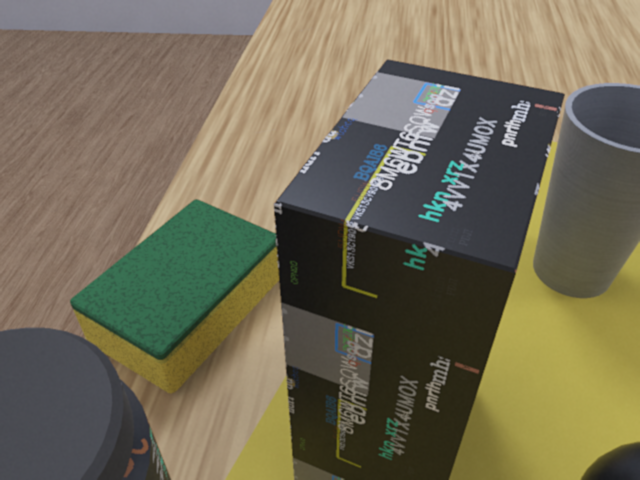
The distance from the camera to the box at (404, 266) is 14.6 centimeters.
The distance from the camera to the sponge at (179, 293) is 30.6 centimeters.
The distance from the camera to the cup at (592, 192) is 29.5 centimeters.
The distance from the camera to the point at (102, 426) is 12.7 centimeters.
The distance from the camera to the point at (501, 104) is 18.5 centimeters.
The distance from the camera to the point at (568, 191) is 30.7 centimeters.
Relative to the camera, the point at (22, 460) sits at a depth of 12.1 centimeters.
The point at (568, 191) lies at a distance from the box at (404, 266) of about 19.8 centimeters.
